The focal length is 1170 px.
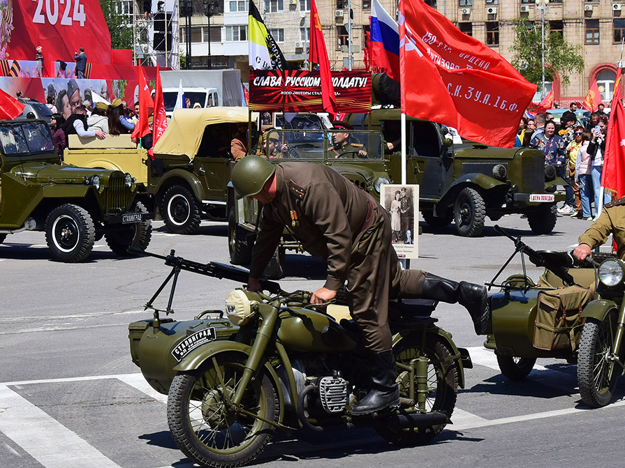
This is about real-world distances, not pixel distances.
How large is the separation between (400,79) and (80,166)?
30.0 ft

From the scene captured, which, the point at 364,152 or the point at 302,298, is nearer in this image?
the point at 302,298

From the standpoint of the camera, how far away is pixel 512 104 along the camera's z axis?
13.5m

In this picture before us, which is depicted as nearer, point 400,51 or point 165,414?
point 165,414

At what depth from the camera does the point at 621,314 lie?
330 inches

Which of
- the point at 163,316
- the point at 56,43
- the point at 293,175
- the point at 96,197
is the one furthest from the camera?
the point at 56,43

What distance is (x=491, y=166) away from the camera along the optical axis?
21.6 metres

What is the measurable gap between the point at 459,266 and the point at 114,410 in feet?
29.9

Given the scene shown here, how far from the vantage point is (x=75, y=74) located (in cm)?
4130

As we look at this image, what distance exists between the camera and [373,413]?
6.88 metres

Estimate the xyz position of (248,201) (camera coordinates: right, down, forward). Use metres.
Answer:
(-0.85, -0.43, 15.70)

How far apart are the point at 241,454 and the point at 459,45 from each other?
7.99m

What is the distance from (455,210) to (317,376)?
588 inches

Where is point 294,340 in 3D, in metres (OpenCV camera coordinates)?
(-0.10, 0.61, 6.74)

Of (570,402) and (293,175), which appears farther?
(570,402)

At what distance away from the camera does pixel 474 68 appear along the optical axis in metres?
13.6

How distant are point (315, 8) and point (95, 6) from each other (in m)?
26.0

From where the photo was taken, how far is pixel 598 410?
8.29 metres

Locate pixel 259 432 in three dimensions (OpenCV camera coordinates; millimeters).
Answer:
(-304, 1138, 6734)

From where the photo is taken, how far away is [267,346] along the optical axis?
6.67m

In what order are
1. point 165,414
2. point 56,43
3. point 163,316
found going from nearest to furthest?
point 165,414 → point 163,316 → point 56,43

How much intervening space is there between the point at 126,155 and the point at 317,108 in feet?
12.3

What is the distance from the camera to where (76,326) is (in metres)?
12.1
